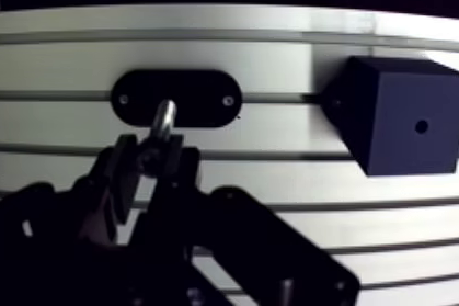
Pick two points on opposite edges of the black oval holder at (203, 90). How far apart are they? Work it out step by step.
True size: about 10.3 cm
Edges: (111, 97), (241, 100)
Size in pixels = sqrt((241 - 111)^2 + (100 - 97)^2) = 130 px
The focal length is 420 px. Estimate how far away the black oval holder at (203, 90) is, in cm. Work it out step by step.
Distance from the camera = focal length * true size / size in pixels = 420 * 10.3 / 130 = 33.3 cm
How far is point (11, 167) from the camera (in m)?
0.35
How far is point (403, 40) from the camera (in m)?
0.33
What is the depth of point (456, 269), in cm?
38.9
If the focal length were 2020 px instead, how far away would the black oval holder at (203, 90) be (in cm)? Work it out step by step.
Distance from the camera = focal length * true size / size in pixels = 2020 * 10.3 / 130 = 160.0 cm
